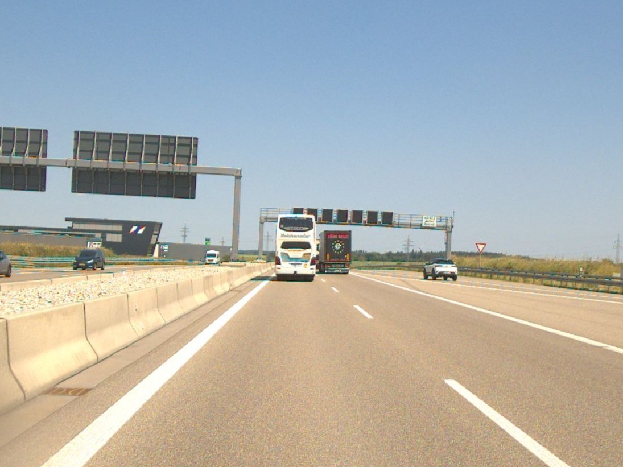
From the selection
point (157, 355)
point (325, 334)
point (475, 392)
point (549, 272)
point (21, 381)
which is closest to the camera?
point (21, 381)

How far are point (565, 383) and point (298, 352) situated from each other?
16.0ft

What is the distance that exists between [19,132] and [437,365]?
188ft

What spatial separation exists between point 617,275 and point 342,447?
57969 mm

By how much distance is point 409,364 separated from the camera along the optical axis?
1359cm

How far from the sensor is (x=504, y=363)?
13872mm

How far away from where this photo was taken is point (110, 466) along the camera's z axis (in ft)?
22.1

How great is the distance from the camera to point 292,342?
55.4 ft

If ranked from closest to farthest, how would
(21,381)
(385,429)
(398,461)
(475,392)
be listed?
(398,461), (385,429), (21,381), (475,392)

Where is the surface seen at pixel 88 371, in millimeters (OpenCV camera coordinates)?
(-2951, 1740, 12108)

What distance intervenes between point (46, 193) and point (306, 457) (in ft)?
201

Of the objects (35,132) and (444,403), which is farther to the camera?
(35,132)

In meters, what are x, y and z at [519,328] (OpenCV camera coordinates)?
(4.72, 2.06, 20.89)

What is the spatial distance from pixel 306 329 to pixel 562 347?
19.2ft

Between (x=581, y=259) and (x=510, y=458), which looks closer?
(x=510, y=458)

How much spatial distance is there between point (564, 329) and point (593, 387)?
379 inches

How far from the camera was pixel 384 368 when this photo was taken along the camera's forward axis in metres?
13.1

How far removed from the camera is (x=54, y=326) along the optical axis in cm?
1110

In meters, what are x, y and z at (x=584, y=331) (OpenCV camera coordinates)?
(6.12, 2.09, 20.61)

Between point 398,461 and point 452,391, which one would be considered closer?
point 398,461

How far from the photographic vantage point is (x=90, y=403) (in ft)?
31.2

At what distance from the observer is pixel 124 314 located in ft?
51.7

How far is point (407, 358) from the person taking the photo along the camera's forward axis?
47.5 feet
